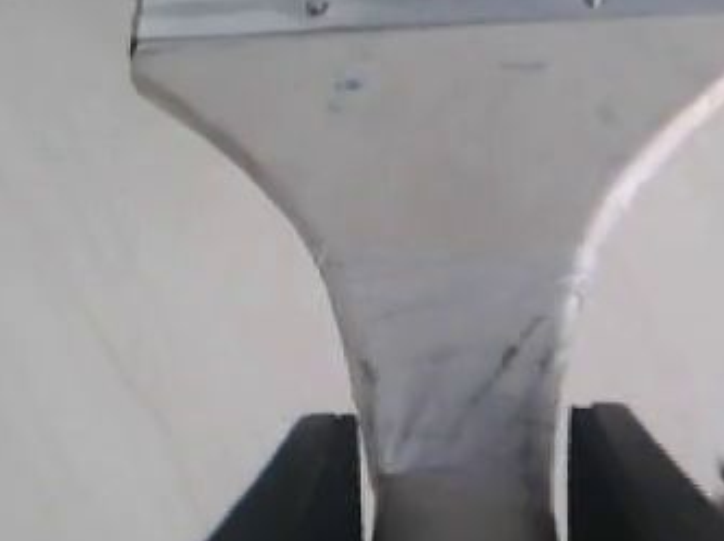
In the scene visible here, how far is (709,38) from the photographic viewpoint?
0.387ft

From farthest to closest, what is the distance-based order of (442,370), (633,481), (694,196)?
(694,196) → (442,370) → (633,481)

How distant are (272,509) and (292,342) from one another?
0.102m

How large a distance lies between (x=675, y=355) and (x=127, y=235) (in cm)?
10.2

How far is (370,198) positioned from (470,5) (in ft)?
0.084

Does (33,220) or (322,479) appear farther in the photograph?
(33,220)

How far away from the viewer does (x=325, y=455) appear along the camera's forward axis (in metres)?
0.106

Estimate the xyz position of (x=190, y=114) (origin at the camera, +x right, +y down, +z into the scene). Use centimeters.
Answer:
(-2.0, -1.8, 12.7)

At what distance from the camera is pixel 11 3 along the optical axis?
0.631ft

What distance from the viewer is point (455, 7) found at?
0.405ft

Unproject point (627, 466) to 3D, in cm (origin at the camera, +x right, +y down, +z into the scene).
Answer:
(2.5, 1.8, 10.0)

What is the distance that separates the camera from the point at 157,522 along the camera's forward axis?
0.202 metres

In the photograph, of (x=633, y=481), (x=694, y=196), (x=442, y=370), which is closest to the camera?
(x=633, y=481)

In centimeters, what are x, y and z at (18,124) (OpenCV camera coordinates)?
(-6.1, -2.6, 19.5)

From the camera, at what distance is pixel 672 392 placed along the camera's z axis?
0.649 feet

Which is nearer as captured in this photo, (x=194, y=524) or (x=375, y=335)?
(x=375, y=335)

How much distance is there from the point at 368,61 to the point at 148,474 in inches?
4.19

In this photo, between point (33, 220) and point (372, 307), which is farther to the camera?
point (33, 220)

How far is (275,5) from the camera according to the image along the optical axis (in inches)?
5.00

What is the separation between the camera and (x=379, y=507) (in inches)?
4.72

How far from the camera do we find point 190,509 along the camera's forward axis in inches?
7.95

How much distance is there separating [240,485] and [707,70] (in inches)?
4.74

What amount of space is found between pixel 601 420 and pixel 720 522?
2.2 cm
